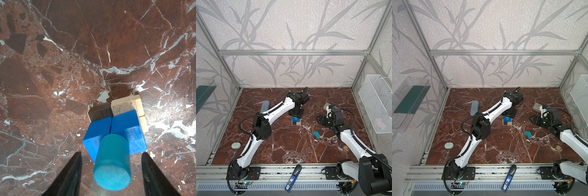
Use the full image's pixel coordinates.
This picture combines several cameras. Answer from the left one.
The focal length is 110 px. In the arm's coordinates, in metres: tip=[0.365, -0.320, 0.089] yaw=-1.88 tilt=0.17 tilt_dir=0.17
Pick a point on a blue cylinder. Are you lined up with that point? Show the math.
Blue cylinder: at (112, 162)
Spot straight below the gripper: (112, 160)
Gap right in the image ~ 0.000 m
Gap up in the image ~ 0.009 m
Image right, in the arm's axes = (cos(yaw), sin(yaw)) = (cos(-1.88), sin(-1.88)) = (-0.304, -0.953)
Image up, in the arm's axes = (-sin(yaw), cos(yaw)) = (0.953, -0.304)
Move = gap right * image right + gap up * image up = 0.000 * (-0.304, -0.953) + 0.009 * (0.953, -0.304) = (0.009, -0.003) m
Goal = tip + move = (0.365, -0.320) + (0.009, -0.003) = (0.374, -0.323) m
Distance to move = sqrt(0.009**2 + (-0.003)**2) = 0.009 m
Lined up (within 0.02 m)? 0.009 < 0.02, so yes
